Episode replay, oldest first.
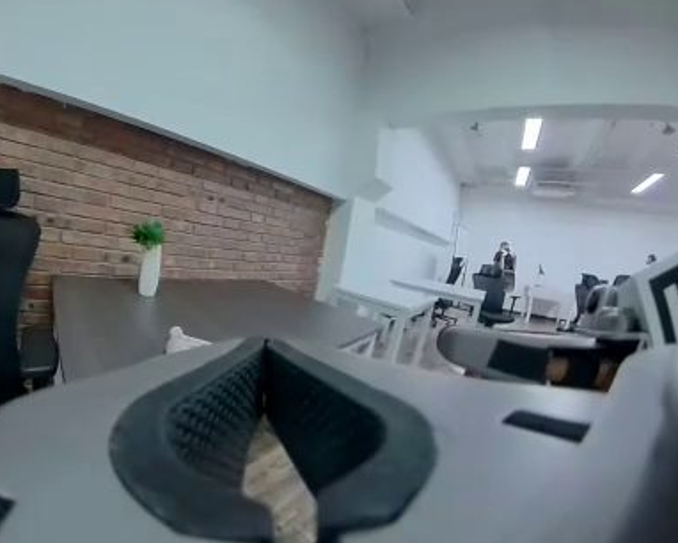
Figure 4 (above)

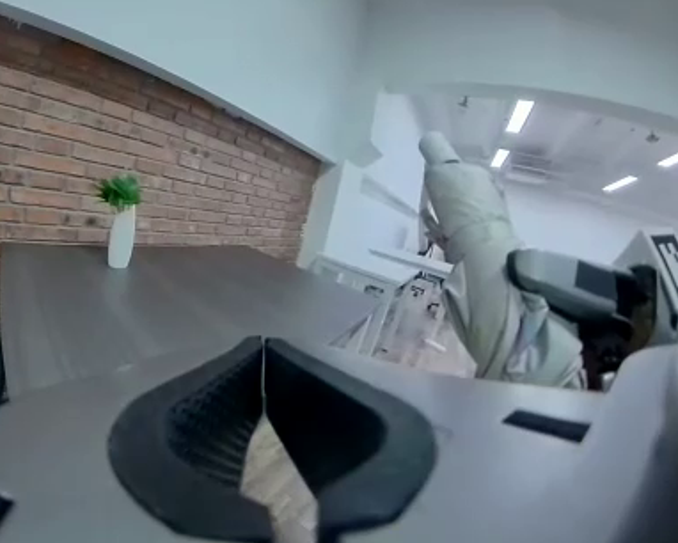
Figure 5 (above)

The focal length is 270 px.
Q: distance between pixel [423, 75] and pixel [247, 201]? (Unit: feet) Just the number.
5.3

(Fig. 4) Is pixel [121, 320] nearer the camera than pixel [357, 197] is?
yes

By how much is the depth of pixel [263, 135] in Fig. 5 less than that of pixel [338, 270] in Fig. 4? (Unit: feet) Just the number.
2.9

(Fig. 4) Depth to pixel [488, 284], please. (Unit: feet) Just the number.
13.6

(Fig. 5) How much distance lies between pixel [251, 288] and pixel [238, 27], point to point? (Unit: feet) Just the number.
3.6

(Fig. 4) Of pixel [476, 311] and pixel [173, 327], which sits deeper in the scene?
pixel [476, 311]

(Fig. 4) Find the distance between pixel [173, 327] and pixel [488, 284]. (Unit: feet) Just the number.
14.5

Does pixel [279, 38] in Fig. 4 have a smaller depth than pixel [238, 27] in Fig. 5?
no

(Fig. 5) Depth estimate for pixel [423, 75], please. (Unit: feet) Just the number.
5.6

